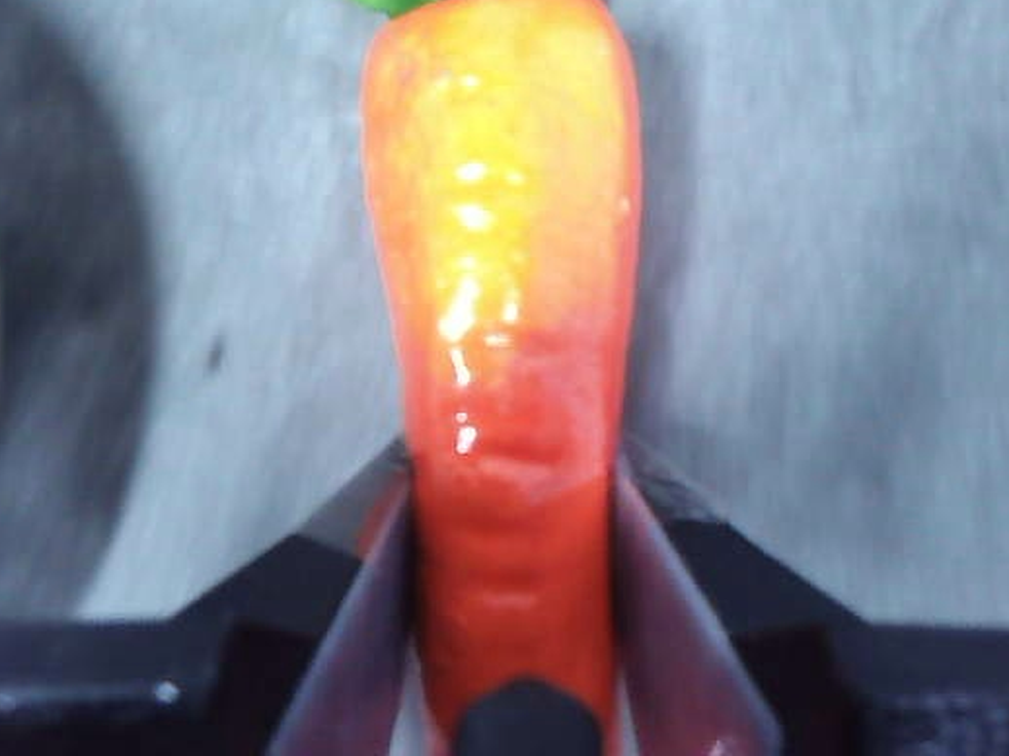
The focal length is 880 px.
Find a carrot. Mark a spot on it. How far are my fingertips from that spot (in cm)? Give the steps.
Where the fingertips would meet: pixel (513, 455), depth ≈ 13.4 cm
Carrot: pixel (501, 92), depth ≈ 11.1 cm
Forward = object depth - fingertip depth = 11.1 - 13.4 = -2.3 cm
Right of the fingertips ≈ -0.1 cm
Down from the fingertips ≈ -5.0 cm
Total distance = √(forward² + right² + down²) = √((-2.3)² + (-0.1)² + (-5.0)²) = 5.5 cm
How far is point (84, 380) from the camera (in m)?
0.147
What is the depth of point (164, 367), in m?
0.146
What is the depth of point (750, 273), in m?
0.142
